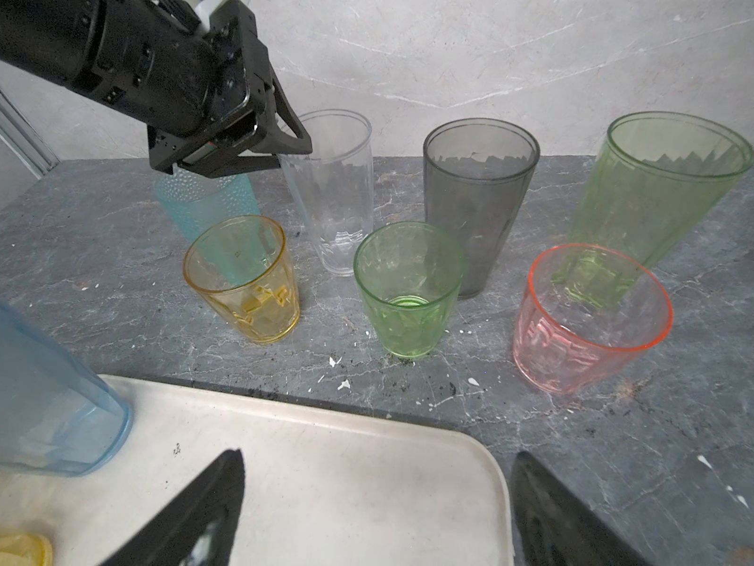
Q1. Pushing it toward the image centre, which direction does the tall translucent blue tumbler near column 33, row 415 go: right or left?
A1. Right.

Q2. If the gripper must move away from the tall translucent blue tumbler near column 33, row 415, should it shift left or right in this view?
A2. Right.

